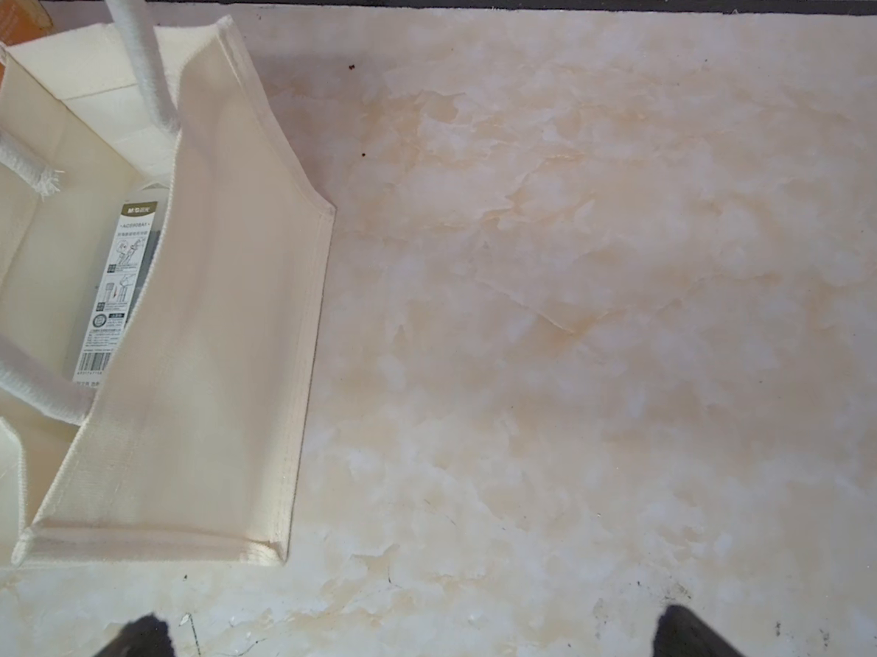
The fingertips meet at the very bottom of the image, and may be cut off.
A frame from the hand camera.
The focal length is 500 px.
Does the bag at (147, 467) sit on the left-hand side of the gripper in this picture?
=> Yes
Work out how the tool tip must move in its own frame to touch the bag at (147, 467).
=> Left by 114 mm, down by 41 mm and forward by 105 mm
